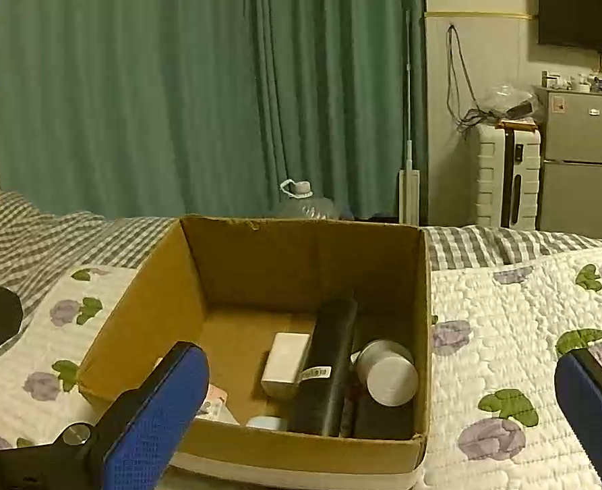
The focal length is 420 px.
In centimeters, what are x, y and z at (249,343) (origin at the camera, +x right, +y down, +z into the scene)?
(-4.9, 9.0, 37.7)

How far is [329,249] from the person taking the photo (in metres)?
0.350

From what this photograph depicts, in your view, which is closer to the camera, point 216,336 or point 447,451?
point 447,451

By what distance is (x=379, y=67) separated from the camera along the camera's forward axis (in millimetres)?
1972

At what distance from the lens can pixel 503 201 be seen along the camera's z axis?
1555 mm

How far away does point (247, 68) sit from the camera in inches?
81.95

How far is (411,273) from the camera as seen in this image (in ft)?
1.125

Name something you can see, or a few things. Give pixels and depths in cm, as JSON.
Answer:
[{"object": "white bottle", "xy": [388, 374], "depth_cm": 24.0}, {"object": "open cardboard box", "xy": [135, 341], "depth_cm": 29.6}, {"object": "small white box", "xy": [287, 362], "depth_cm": 32.7}, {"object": "long black cylinder", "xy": [325, 368], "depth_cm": 29.1}]

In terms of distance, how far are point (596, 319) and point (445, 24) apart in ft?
6.175

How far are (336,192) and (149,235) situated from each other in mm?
1781

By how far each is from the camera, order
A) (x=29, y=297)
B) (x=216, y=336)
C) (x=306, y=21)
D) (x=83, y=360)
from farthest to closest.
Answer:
1. (x=306, y=21)
2. (x=29, y=297)
3. (x=216, y=336)
4. (x=83, y=360)

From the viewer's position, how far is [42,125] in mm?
1011

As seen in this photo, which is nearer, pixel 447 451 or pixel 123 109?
pixel 447 451

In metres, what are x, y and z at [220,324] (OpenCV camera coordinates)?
(-0.081, 0.078, 0.400)

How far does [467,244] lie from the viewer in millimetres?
464

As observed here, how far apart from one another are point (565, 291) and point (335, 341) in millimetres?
231

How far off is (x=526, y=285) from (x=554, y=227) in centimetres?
144.0

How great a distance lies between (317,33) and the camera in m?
2.009
